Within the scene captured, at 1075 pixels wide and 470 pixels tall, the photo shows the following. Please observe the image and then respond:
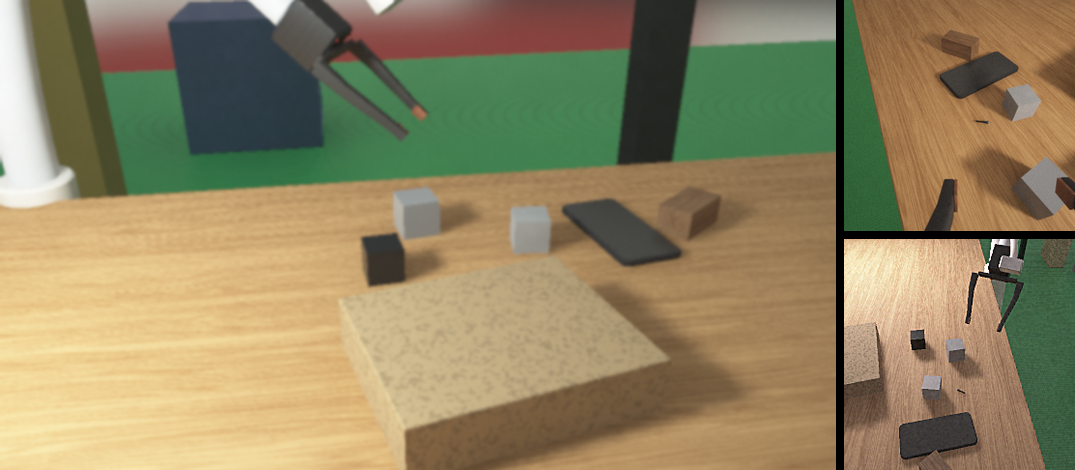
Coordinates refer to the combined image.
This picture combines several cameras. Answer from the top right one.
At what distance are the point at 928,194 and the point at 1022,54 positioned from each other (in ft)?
1.061

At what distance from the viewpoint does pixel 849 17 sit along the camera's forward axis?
2279 millimetres

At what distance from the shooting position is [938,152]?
23.4cm

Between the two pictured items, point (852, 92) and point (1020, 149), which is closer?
point (1020, 149)

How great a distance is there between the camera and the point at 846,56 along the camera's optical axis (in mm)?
1780

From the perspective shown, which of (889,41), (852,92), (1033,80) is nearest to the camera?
(1033,80)

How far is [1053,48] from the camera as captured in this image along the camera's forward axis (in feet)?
1.261

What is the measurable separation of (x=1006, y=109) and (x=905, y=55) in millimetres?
233

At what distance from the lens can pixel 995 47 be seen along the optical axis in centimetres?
38.3

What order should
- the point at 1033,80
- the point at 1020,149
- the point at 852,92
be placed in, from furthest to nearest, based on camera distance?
the point at 852,92
the point at 1033,80
the point at 1020,149

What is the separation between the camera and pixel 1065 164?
0.225m

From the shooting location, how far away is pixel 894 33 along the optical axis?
1.353ft

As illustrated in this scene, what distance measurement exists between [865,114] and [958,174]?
1329 millimetres

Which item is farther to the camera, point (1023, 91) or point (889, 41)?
point (889, 41)

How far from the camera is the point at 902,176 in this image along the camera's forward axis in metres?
0.215

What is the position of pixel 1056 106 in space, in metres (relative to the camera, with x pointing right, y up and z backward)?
(0.159, 0.015, -0.284)

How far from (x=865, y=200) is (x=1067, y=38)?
1.163m

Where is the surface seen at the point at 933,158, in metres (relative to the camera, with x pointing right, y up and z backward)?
(-0.033, -0.056, -0.229)

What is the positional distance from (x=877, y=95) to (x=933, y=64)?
120 mm

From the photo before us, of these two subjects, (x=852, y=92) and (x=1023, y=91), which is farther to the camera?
(x=852, y=92)

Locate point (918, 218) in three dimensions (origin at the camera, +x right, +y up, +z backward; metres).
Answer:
(-0.044, -0.110, -0.188)

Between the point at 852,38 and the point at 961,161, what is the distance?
231.3cm

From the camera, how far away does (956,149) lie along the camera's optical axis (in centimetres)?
23.6
